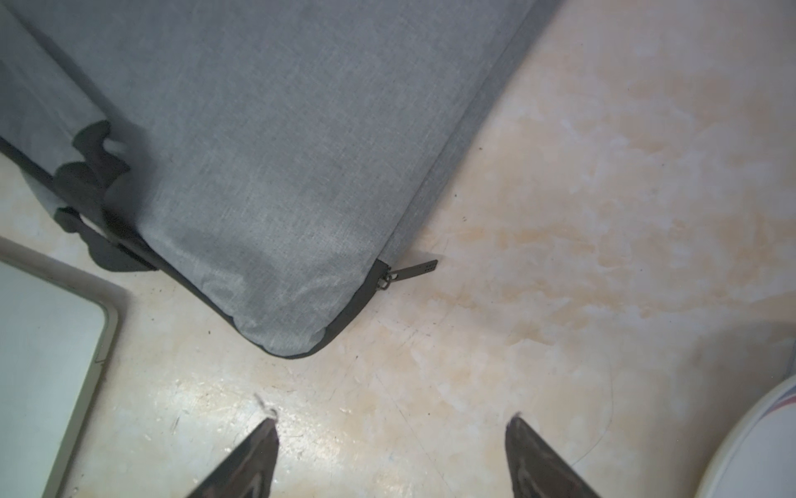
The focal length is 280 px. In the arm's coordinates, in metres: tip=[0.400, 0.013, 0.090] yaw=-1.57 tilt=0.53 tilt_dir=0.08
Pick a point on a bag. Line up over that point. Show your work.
Bag: pixel (279, 150)
Going straight down, the gripper lands at: (401, 355)
Offset right in the picture: about -0.066 m
Offset up in the picture: about 0.110 m
Picture right, in the arm's axes = (cos(yaw), sin(yaw)) = (cos(-1.57), sin(-1.57)) = (0.001, -1.000)
Picture up, in the arm's axes = (-sin(yaw), cos(yaw)) = (1.000, 0.001)
Move = offset right * picture right + offset up * picture up = -0.066 * (0.001, -1.000) + 0.110 * (1.000, 0.001) = (0.110, 0.066) m
Target = tip + move = (0.400, 0.013) + (0.110, 0.066) = (0.510, 0.079) m
Distance to move = sqrt(0.110^2 + 0.066^2) = 0.128 m
Already lined up (within 0.02 m)? 0.128 >= 0.02, so no
